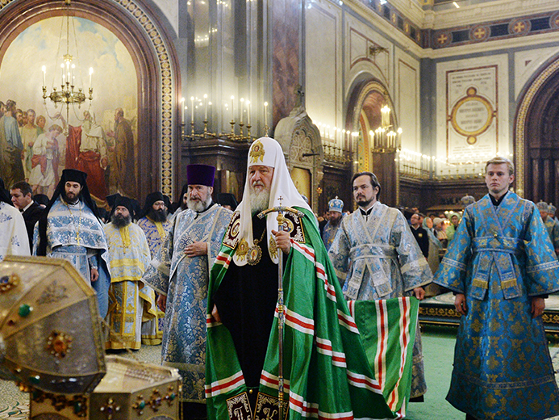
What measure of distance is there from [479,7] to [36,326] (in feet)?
68.7

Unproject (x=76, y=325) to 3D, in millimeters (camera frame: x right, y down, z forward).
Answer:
(-372, 212, 1093)

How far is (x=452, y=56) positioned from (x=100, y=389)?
20.6 m

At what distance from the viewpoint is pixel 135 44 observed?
1087 cm

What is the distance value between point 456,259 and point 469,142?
16.4 metres

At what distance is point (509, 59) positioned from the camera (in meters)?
19.7

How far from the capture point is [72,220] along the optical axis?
241 inches

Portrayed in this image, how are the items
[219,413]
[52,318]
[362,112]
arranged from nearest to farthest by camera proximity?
[52,318] → [219,413] → [362,112]

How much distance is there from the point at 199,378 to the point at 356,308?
1.29 metres

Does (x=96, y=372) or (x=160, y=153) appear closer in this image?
(x=96, y=372)

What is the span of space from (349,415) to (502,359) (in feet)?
5.00

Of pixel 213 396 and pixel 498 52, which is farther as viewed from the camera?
pixel 498 52

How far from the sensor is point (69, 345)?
1.08 meters

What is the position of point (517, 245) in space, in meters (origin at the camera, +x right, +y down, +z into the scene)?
(1.64, 0.25, 4.46)

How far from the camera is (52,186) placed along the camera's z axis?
10433 mm

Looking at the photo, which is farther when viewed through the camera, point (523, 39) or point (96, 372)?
point (523, 39)

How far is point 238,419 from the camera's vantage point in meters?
3.47

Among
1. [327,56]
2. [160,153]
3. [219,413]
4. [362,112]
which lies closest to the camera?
[219,413]

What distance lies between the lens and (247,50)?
441 inches

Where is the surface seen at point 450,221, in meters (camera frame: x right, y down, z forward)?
(4.20, 0.31, 15.78)

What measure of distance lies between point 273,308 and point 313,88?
10969 mm

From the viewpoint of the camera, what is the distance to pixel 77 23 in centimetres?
1073

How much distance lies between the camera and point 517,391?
4.27 m
